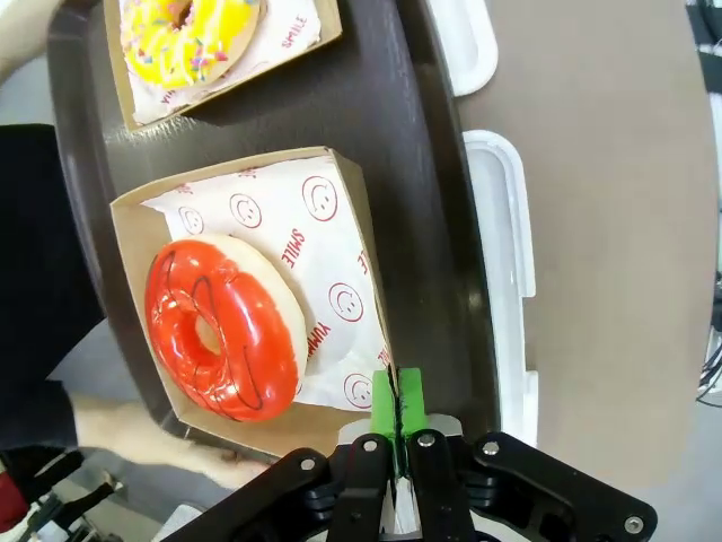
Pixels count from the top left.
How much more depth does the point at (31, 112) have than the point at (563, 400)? 1.221 m
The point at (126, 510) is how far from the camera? 3.039 m
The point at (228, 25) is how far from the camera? 0.183 m
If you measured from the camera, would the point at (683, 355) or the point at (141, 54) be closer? the point at (141, 54)
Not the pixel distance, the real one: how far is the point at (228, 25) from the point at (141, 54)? 0.062 m
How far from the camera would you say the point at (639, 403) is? 0.441 m
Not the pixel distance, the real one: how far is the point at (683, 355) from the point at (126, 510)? 4.331 m
